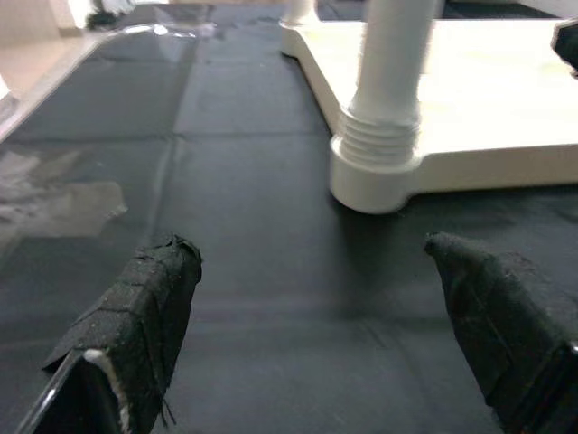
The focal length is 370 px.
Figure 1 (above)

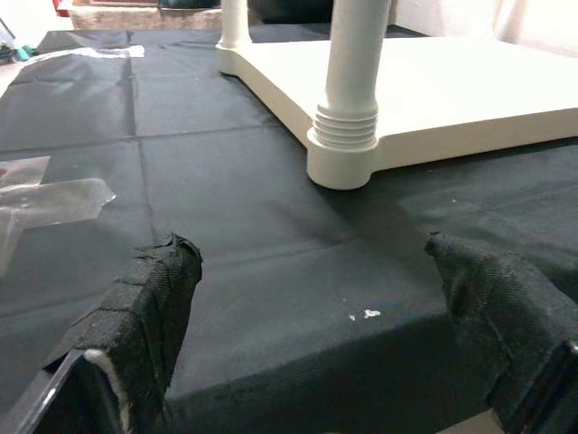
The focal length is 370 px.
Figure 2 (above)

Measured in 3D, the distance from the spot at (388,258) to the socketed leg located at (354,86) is 13 centimeters.
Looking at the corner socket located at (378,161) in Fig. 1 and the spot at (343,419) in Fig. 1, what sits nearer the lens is the spot at (343,419) in Fig. 1.
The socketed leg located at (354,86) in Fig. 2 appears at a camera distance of 26 centimeters.
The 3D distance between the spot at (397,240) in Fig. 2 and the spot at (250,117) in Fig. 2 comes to 24 centimeters.
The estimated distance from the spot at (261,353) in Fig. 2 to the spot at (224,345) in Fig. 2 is 2 centimeters.
